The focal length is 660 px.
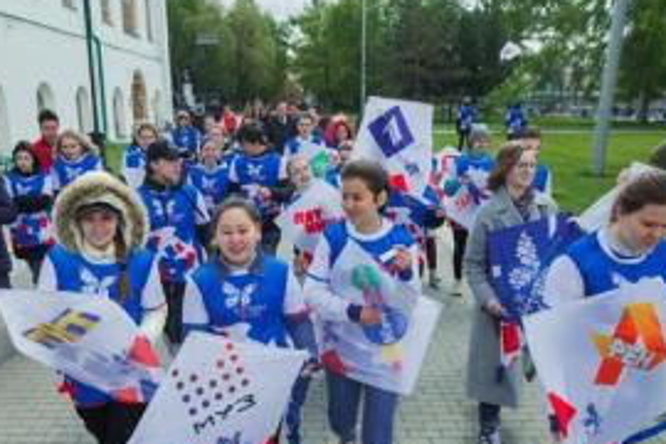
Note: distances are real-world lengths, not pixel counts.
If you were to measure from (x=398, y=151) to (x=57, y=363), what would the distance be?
406 cm

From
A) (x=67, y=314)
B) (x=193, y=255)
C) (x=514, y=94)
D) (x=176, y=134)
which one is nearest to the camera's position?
(x=67, y=314)

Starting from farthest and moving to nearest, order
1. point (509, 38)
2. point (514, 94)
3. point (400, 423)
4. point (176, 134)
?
point (509, 38) → point (514, 94) → point (176, 134) → point (400, 423)

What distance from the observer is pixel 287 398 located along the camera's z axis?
299 cm

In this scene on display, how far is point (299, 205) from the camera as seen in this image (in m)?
5.32

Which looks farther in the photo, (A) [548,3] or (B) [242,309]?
(A) [548,3]

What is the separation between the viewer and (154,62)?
38.7 m

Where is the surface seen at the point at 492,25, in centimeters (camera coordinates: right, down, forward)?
(1413, -1717, 6389)

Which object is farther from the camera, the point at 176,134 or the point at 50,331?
the point at 176,134

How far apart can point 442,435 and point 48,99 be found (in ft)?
75.9

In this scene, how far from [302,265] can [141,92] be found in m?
34.1

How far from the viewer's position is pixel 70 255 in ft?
10.3

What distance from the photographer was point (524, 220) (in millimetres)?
4493

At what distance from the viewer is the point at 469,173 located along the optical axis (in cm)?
786

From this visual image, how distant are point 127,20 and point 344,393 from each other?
114ft

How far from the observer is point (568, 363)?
2.80 m

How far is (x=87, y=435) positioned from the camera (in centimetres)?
467

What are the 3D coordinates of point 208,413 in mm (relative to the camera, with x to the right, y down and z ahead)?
(-572, 875, 2881)

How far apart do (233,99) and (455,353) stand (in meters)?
61.3

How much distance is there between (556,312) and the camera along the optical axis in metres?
2.82

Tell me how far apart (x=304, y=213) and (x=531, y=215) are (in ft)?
5.67

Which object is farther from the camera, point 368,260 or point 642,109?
point 642,109

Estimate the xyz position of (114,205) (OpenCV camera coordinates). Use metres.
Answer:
(-1.05, -0.07, 3.15)
